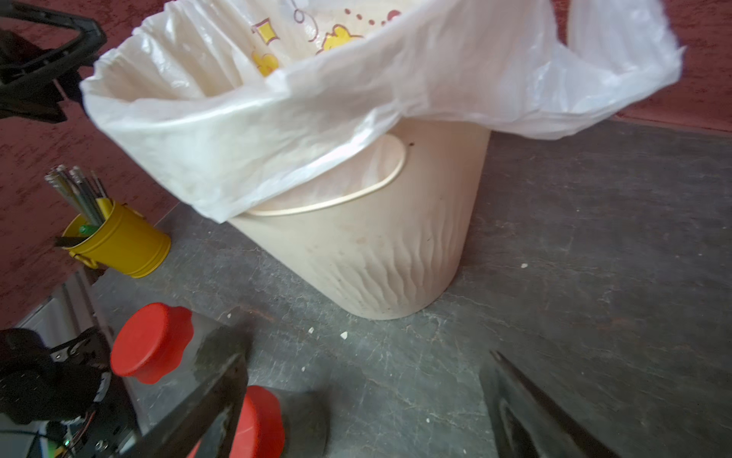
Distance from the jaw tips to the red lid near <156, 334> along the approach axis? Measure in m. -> 0.113 metres
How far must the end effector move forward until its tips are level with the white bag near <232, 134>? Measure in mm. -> 32 millimetres
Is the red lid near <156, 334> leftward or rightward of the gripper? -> left
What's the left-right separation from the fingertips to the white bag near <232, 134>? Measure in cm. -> 4.7 centimetres left
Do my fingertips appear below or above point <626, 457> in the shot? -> above
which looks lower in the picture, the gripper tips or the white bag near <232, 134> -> the gripper tips
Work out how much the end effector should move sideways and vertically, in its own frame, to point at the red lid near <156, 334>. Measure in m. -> 0.200 metres left, 0.112 metres down
